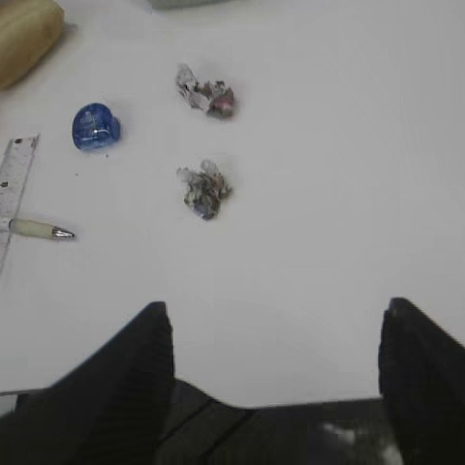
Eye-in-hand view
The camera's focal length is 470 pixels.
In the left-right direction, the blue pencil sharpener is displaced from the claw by 0.145 meters left.
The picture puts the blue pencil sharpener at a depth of 0.406 meters.
